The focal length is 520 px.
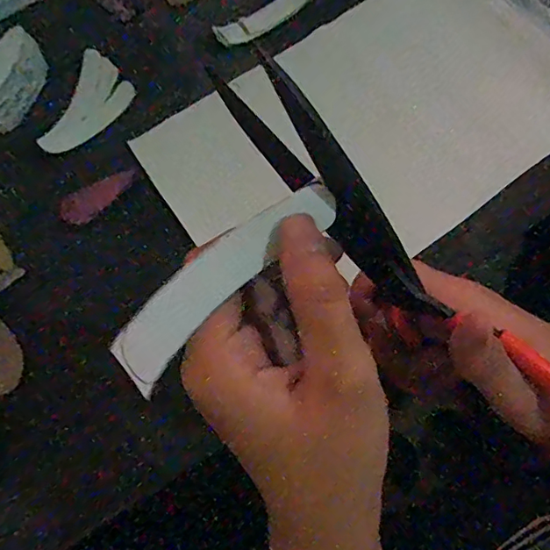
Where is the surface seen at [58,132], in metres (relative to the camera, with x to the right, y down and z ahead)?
(-0.158, -0.103, 0.403)

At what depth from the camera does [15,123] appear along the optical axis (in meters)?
0.409

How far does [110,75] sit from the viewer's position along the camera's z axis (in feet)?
1.382

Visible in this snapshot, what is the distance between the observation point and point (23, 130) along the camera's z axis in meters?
0.410

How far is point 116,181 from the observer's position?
0.400 metres

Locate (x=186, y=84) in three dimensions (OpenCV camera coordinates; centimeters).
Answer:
(-6.8, -14.8, 42.3)

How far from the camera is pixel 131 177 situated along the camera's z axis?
0.403m

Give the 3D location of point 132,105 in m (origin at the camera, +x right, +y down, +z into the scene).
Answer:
(-0.107, -0.128, 0.417)

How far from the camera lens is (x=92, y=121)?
40.9 centimetres

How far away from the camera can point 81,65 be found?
42.3cm

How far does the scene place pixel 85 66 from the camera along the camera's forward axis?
423 mm

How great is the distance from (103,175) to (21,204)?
0.061m

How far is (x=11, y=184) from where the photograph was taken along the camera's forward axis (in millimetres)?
396
